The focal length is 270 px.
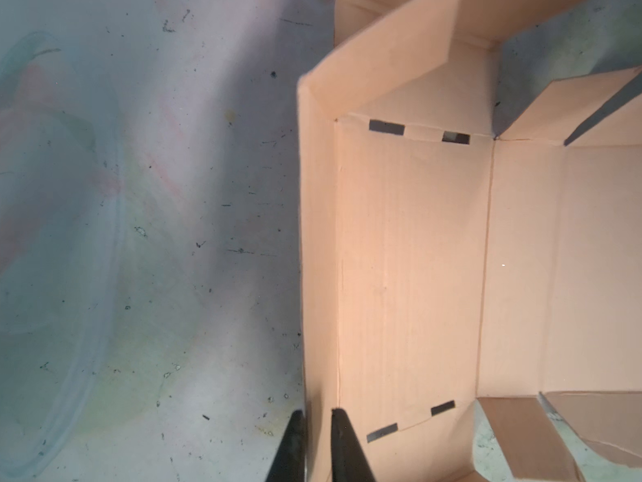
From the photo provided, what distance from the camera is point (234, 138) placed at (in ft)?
0.549

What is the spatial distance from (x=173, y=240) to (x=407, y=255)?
0.469 feet

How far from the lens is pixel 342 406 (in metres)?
0.145

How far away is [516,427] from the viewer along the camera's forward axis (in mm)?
154

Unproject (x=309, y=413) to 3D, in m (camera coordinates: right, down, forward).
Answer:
(-0.004, 0.055, 0.090)

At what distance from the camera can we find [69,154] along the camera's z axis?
0.169m

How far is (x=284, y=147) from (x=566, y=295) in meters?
0.192

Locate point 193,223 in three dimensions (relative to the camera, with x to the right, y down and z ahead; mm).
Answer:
(-80, -9, 171)

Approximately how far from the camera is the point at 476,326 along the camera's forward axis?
0.168 meters

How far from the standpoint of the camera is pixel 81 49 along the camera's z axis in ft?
0.544

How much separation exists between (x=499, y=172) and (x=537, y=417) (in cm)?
13.8

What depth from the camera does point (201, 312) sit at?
17.4cm

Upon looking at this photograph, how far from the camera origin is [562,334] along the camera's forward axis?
6.70 inches

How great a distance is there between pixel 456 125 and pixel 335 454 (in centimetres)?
15.7

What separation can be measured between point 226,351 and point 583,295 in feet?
0.744

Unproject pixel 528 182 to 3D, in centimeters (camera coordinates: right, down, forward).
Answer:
(12.1, -3.1, 16.6)

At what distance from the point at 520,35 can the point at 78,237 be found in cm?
28.3

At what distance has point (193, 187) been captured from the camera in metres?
0.169
